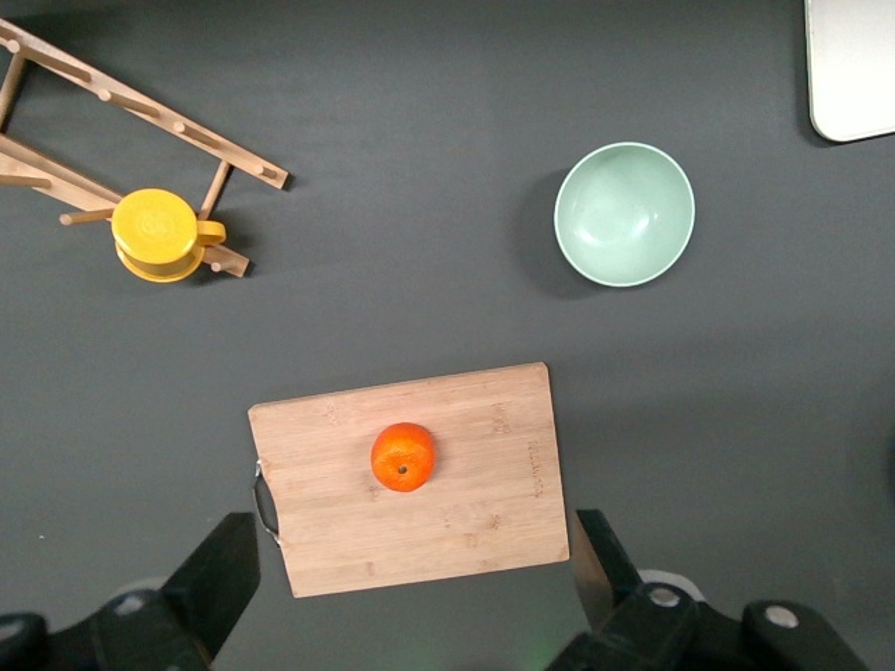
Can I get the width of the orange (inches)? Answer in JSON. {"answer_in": 2.5}
